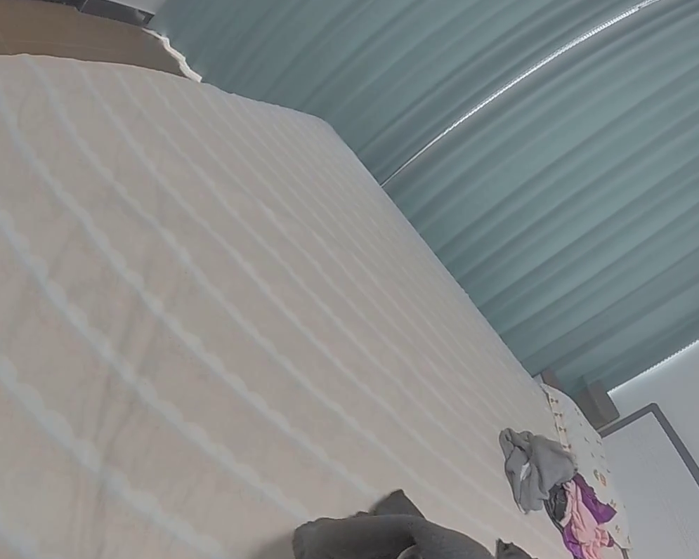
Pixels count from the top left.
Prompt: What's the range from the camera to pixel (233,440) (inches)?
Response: 12.3

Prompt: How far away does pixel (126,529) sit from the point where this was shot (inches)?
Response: 7.9

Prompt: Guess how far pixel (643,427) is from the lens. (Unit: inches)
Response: 50.0

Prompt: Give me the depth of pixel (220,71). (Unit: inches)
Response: 73.5

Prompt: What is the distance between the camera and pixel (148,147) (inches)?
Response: 19.8

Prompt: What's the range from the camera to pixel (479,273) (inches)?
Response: 69.1

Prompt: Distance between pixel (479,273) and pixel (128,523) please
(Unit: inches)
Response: 69.2

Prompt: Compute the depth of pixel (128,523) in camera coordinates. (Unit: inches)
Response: 8.1

